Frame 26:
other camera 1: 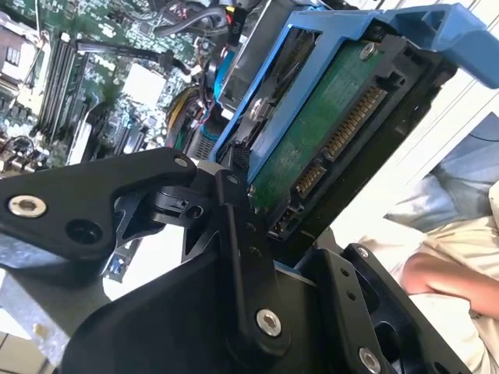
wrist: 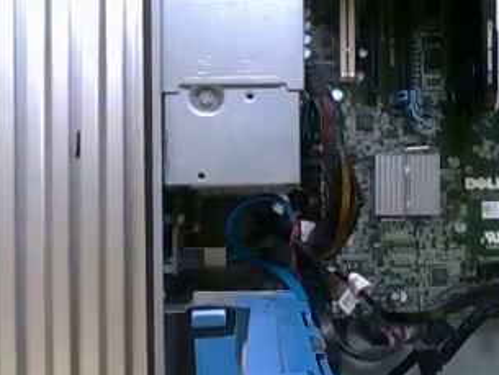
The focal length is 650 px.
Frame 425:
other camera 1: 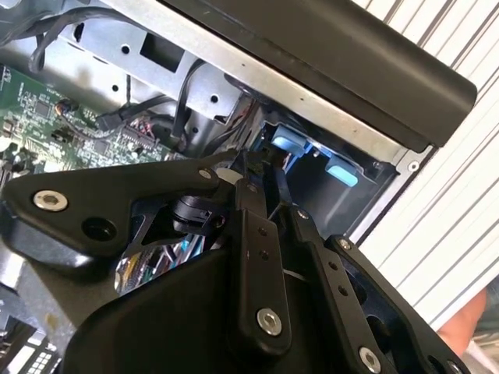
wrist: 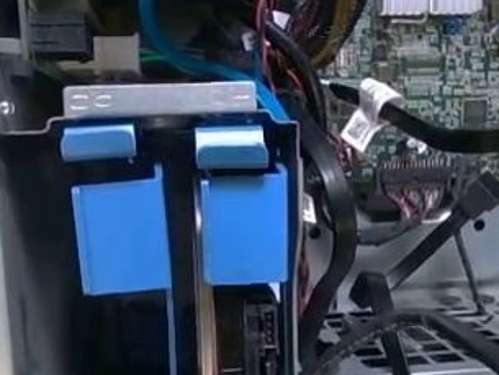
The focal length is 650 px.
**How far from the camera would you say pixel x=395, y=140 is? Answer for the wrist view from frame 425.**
It's about 297 millimetres away.

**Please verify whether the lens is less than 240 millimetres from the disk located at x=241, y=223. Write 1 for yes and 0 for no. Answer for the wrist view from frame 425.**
1

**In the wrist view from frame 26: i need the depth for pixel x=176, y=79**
Depth: 301 millimetres.

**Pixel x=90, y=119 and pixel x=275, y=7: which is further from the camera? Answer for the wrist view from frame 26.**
The farther one is pixel x=90, y=119.

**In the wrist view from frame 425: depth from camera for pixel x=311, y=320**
I'd estimate 213 millimetres.

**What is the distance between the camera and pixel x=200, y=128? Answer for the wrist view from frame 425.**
That's 152 millimetres.

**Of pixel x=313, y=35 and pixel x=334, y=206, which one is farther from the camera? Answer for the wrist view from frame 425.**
Pixel x=313, y=35 is further.

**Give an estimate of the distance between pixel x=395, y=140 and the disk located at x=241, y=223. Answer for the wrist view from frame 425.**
It comes to 161 millimetres.

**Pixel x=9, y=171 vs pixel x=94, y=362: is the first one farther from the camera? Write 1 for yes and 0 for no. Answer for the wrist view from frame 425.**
0

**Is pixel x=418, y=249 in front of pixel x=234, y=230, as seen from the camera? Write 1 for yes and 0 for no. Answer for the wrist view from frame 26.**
0

